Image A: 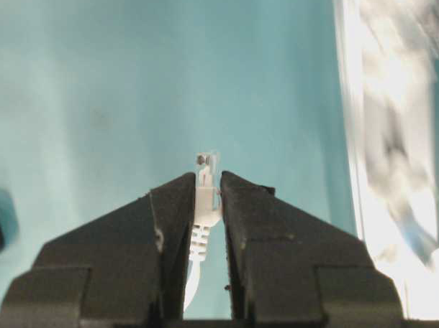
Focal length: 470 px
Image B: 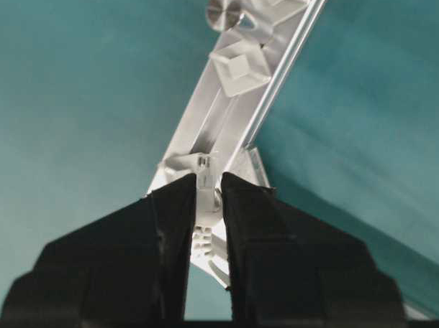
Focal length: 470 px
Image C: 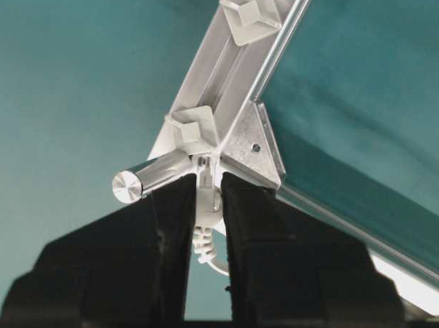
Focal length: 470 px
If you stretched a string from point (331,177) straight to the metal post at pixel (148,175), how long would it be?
94 millimeters.
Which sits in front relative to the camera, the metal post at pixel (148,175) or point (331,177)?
The metal post at pixel (148,175).
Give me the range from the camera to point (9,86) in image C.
267 millimeters.
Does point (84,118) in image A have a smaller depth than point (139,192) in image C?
No.
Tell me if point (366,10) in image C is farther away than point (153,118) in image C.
No.
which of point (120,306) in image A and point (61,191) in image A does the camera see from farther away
Point (61,191) in image A.
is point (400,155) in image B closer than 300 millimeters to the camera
Yes.
